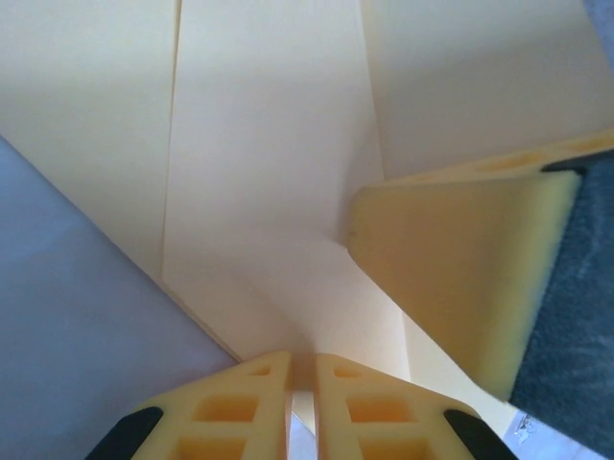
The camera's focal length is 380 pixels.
> Under 200 millimetres from the camera, the creased paper at pixel (270, 172)?
yes
> Say whether the point at (38, 227) is located less than 100 millimetres from the camera that shot this.
yes
> Taking depth into account, what's the distance between the point at (394, 400) and the point at (38, 227), in millimeters?
They're about 71 millimetres apart.
> Guess how far the point at (268, 284) is from the lens. In millimeters, please.
Estimated at 88 millimetres.
> I'm trying to tell which is farther from the camera, the point at (215, 114) or the point at (402, 333).
the point at (402, 333)
> Estimate the true distance between the point at (58, 233) and the point at (268, 284). In millimeters, please.
Roughly 43 millimetres in a straight line.
> Can you tell me whether the point at (299, 257) or the point at (58, 233) is closer to the camera?
The point at (58, 233).
> distance from camera to the point at (394, 400), in millimeters?
71 millimetres from the camera.
